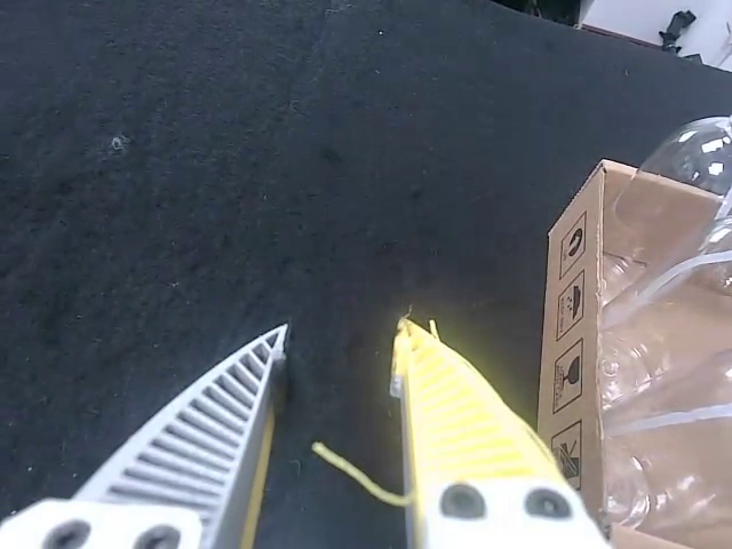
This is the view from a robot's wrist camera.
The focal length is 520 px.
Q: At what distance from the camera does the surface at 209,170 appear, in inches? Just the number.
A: 11.4
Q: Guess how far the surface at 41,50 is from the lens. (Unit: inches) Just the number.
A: 13.7
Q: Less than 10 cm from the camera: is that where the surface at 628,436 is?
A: No.
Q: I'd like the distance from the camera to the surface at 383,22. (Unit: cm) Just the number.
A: 40.1
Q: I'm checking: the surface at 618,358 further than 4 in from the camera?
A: Yes.
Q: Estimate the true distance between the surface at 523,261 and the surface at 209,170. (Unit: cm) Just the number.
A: 17.7
